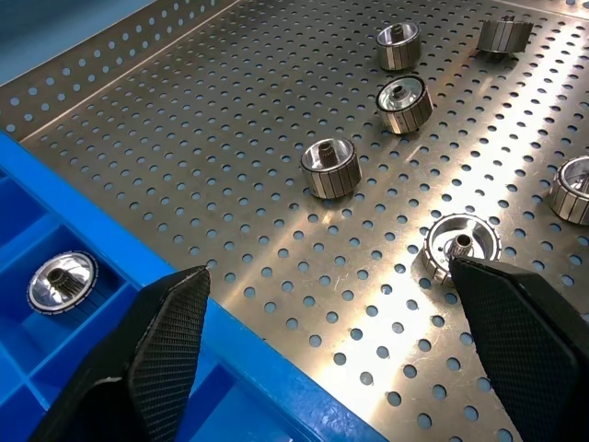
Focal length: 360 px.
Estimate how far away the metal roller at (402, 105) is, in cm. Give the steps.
Physical size ≈ 3.4 cm
Opposite edges: (382, 116), (428, 93)
Size in pixels = √((428 - 382)² + (116 - 93)²) = 51 px
Distance = focal length × physical size / size in pixels = 360 × 3.4 / 51 = 24.0 cm
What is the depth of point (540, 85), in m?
0.283
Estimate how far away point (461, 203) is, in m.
0.229
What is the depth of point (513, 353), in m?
0.075
